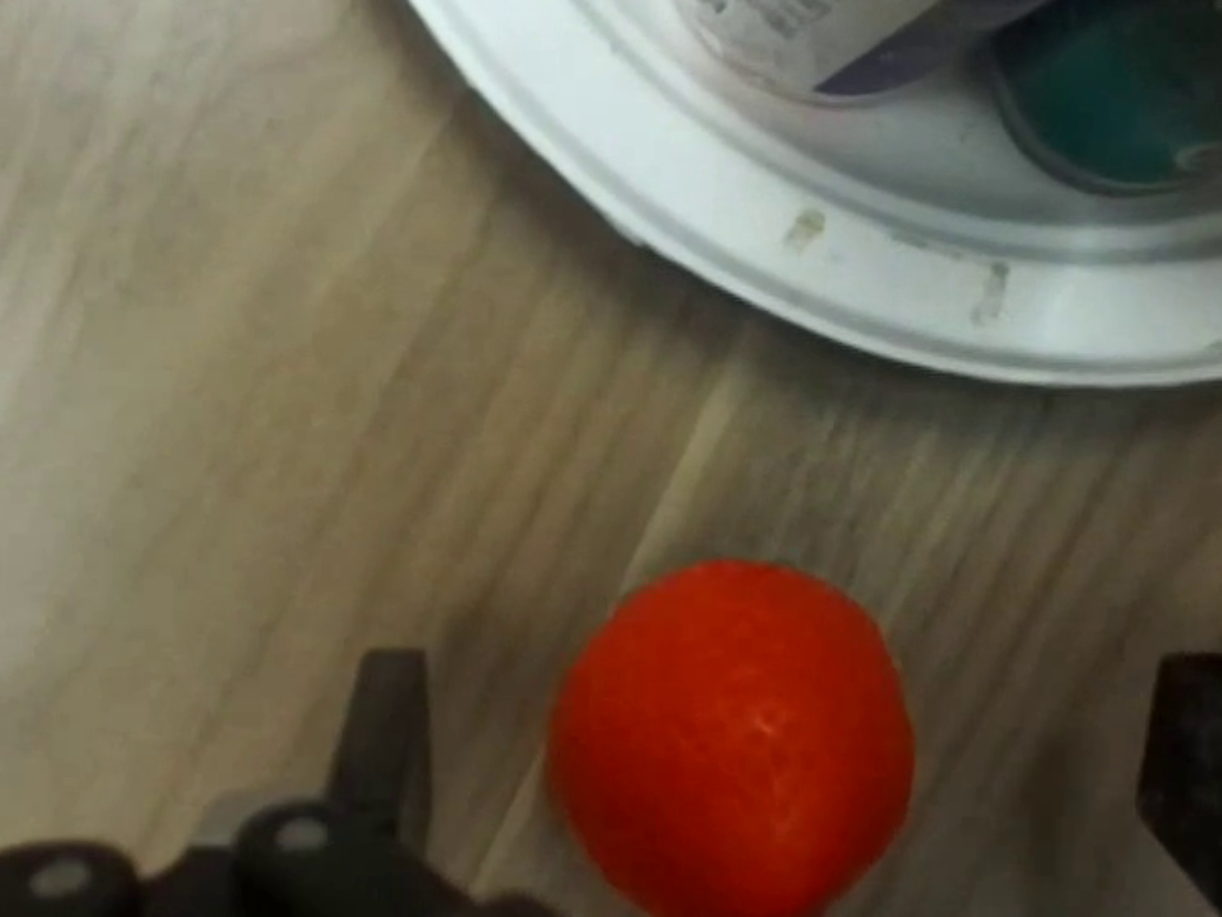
The width across the red ball at column 733, row 748 works out to 4.0 centimeters.
From the lens, the red ball at column 733, row 748 is about 14.6 centimeters away.
